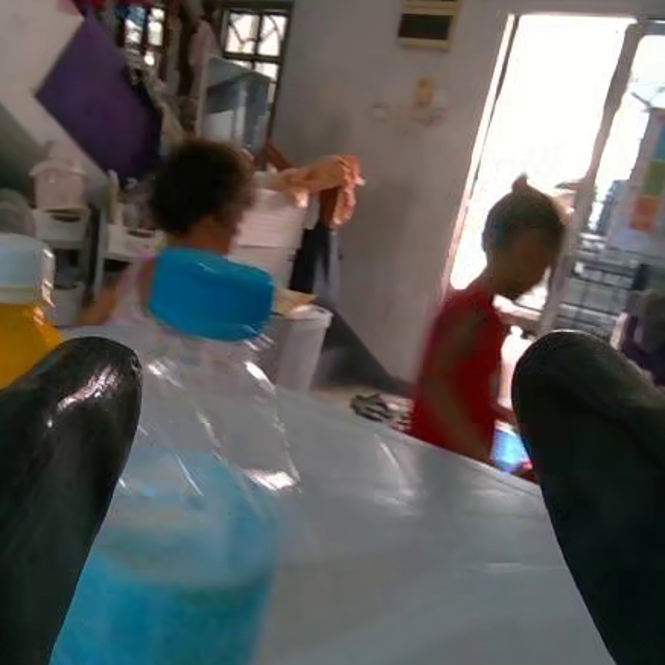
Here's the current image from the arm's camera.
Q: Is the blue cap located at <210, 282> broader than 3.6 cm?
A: No
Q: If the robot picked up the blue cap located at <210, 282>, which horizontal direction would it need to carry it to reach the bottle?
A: Left
